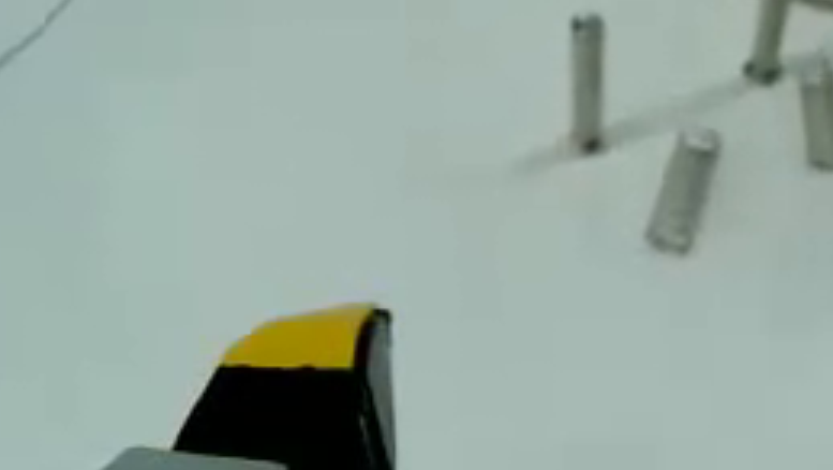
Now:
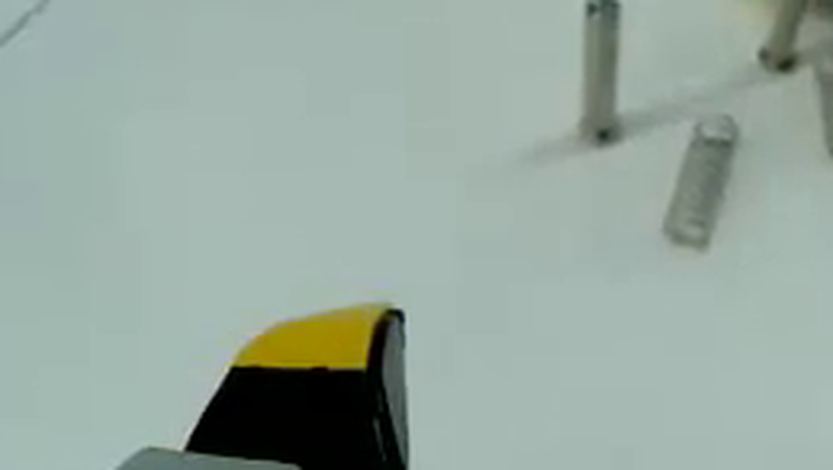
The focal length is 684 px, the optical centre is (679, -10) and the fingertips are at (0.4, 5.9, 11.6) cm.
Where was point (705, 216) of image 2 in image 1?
[688, 223]
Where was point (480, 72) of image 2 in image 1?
[471, 86]
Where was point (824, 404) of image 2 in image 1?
[803, 403]
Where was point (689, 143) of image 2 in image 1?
[672, 153]
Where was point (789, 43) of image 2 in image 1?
[772, 56]
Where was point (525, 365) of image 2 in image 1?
[513, 368]
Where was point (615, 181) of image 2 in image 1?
[600, 191]
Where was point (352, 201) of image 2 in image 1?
[346, 211]
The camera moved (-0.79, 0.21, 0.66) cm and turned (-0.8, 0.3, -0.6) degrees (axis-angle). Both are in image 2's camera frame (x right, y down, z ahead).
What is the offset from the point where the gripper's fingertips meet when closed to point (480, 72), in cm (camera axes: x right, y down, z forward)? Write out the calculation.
Match in image 1: (471, 86)
Lens distortion: too large to triangulate
Depth ≈ 27.2 cm
Right of the camera ≈ -8.2 cm
Down from the camera ≈ 3.4 cm
From the fingertips = (right, down, depth) − fingertips = (-8.2, 3.4, 27.2) − (0.4, 5.9, 11.6) = (-8.6, -2.5, 15.6) cm
Between the fingers? no
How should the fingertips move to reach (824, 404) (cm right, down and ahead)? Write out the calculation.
Match in image 1: (803, 403)
Lens distortion: too large to triangulate
Depth ≈ 16.7 cm
Right of the camera ≈ 4.2 cm
Down from the camera ≈ 11.8 cm
From the fingertips = (right, down, depth) − fingertips = (4.2, 11.8, 16.7) − (0.4, 5.9, 11.6) = (3.8, 5.9, 5.1) cm
Between the fingers? no
